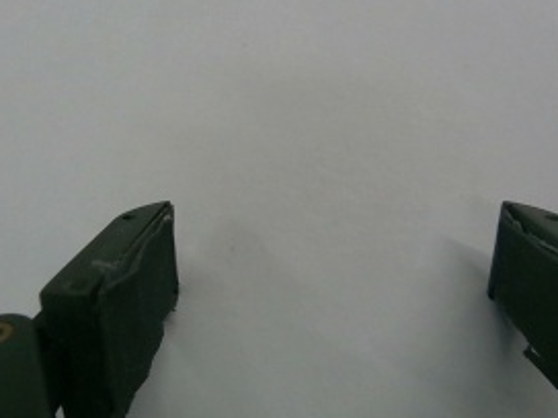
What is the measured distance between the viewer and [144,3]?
159 mm

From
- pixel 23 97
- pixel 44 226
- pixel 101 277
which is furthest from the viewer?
pixel 23 97

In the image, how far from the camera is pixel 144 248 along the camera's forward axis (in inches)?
2.97

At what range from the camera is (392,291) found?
10.5 centimetres

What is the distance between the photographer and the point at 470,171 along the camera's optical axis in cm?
12.1

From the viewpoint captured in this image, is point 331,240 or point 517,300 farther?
point 331,240

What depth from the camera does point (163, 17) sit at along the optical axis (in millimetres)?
155

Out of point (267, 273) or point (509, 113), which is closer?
point (267, 273)

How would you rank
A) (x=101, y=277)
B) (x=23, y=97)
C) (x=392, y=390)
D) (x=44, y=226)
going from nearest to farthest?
(x=101, y=277), (x=392, y=390), (x=44, y=226), (x=23, y=97)

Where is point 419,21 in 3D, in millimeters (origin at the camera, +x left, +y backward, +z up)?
(-48, -150, 64)

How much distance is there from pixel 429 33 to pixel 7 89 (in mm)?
137

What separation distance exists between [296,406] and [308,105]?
0.271ft

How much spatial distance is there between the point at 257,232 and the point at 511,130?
80mm

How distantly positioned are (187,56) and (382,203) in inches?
3.14

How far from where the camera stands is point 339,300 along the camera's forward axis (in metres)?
0.105

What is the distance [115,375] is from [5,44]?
0.443 ft

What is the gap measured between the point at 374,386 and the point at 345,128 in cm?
7.0

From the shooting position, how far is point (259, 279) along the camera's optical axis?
107mm

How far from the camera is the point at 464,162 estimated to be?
122mm

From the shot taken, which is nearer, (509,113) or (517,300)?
(517,300)

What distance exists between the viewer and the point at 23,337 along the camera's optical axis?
60mm

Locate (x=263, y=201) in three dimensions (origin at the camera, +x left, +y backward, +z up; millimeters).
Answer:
(4, -118, 2)

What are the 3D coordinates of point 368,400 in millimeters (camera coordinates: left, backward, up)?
(-19, -95, -41)
